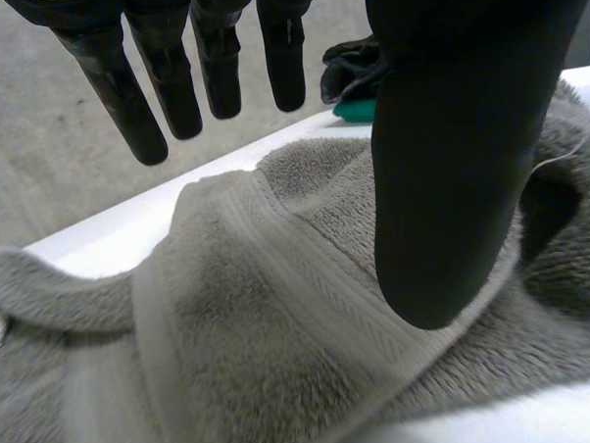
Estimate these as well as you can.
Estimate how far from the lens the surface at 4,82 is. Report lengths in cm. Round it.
52 cm

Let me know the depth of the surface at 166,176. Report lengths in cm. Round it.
70 cm

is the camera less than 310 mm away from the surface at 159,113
no

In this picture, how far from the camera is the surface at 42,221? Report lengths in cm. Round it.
57 cm

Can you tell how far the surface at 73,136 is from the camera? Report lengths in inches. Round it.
23 in

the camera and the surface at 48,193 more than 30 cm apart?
yes

